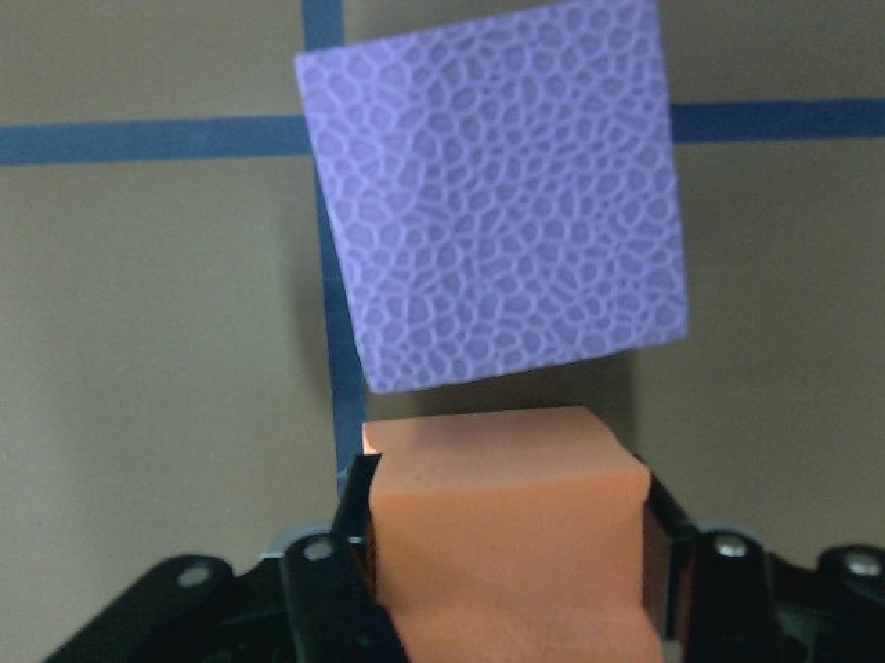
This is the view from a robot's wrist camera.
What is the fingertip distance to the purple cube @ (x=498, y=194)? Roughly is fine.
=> about 8 centimeters
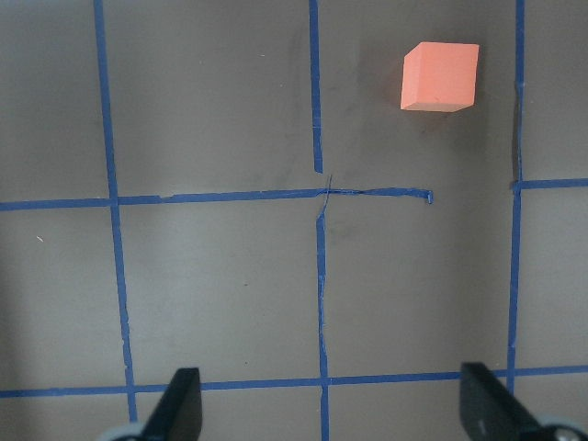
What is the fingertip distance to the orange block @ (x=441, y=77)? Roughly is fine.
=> about 37 centimeters
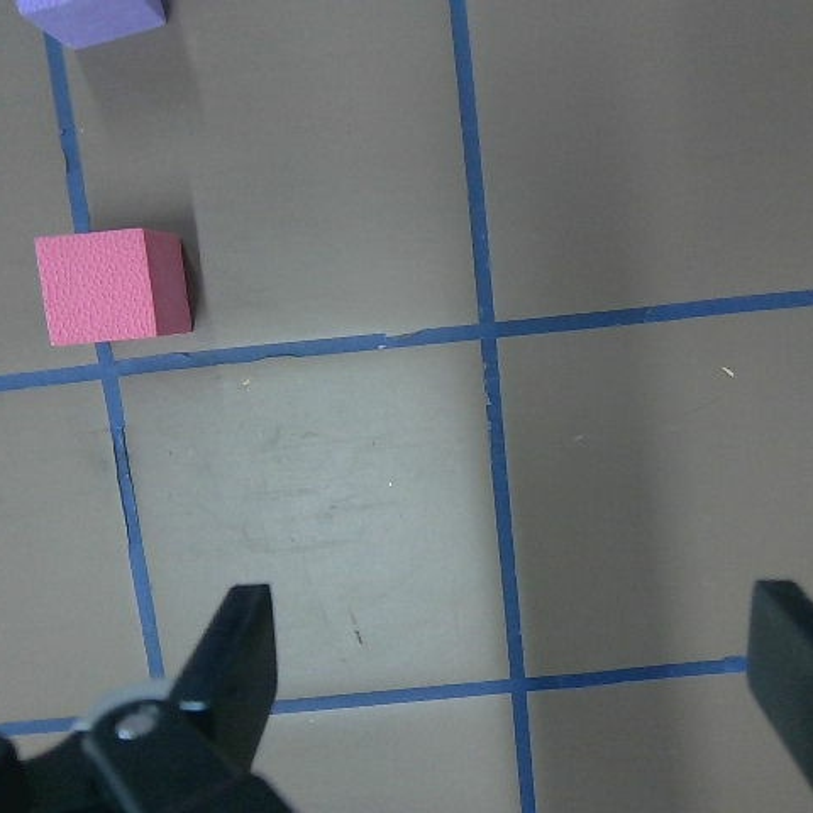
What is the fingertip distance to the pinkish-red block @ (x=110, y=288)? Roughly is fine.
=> about 35 centimeters
